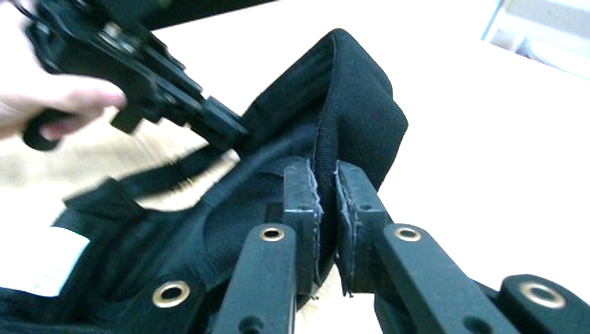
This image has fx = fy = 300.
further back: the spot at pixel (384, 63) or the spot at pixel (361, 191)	The spot at pixel (384, 63)
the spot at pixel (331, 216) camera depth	3.7 in
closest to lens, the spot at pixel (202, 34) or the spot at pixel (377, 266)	The spot at pixel (377, 266)
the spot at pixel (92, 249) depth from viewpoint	6.8 in
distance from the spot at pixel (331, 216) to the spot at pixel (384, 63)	13.6 in
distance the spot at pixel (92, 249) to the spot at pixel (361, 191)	6.6 in
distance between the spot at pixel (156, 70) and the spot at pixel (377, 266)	7.8 in
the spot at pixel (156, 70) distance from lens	8.2 in
